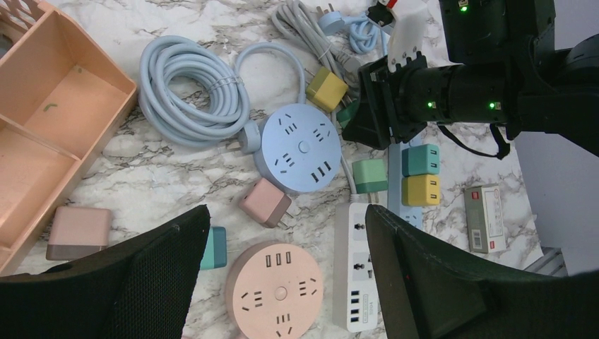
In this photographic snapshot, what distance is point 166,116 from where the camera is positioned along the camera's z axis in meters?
0.271

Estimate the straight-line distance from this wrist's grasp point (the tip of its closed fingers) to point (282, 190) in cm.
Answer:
21.7

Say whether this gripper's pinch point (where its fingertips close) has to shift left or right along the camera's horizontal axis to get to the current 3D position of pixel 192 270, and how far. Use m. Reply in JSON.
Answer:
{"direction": "left", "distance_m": 0.038}

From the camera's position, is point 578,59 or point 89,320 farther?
point 578,59

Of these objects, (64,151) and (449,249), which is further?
(64,151)

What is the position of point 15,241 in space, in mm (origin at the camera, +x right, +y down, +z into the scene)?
(-213, 51, 225)

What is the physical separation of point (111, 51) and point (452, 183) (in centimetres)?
53.1

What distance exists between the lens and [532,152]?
66.2 centimetres

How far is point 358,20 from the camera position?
446 millimetres

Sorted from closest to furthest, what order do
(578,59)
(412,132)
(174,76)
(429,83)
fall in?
(578,59) → (429,83) → (174,76) → (412,132)

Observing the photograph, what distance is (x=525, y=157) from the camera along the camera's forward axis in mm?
675

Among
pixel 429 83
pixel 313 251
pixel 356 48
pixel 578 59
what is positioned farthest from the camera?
pixel 356 48

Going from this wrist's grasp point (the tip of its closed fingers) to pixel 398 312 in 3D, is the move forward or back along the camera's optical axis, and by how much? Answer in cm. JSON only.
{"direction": "back", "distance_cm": 4.5}

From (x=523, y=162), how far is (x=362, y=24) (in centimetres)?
50.7

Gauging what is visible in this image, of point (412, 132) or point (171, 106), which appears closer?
point (171, 106)

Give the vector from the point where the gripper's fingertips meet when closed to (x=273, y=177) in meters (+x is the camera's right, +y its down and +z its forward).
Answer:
(-0.026, -0.014, 0.197)

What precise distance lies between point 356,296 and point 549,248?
57.3 cm

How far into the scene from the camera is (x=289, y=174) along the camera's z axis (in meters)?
0.353

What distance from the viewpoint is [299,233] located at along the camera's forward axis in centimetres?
38.3

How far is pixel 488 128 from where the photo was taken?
609mm

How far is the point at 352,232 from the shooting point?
38.4 cm

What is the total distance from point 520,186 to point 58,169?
775 millimetres

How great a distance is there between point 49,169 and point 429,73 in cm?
35.7

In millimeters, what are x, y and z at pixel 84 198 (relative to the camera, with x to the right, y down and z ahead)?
(-203, 24, 281)

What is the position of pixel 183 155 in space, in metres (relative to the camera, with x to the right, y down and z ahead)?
(-0.128, -0.019, 0.328)

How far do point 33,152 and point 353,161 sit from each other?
34.8 centimetres

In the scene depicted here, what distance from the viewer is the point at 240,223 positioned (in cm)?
34.9
